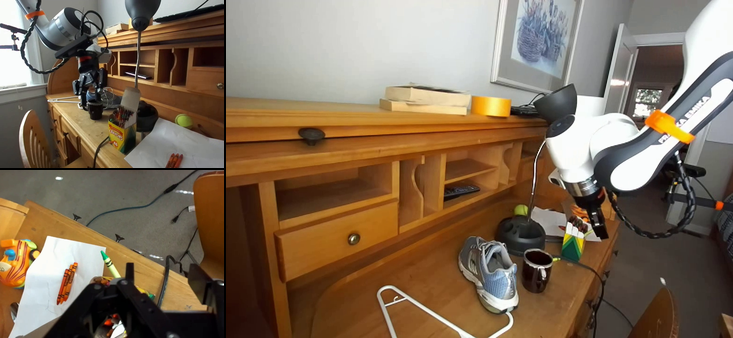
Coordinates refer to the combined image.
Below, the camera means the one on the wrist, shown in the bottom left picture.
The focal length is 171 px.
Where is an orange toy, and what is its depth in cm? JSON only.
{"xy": [15, 265], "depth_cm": 39.6}
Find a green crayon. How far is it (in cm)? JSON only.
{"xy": [111, 265], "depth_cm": 22.8}
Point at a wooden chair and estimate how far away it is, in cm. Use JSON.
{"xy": [221, 228], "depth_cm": 38.3}
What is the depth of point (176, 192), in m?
1.13
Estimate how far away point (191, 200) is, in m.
1.08
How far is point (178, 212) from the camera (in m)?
1.10
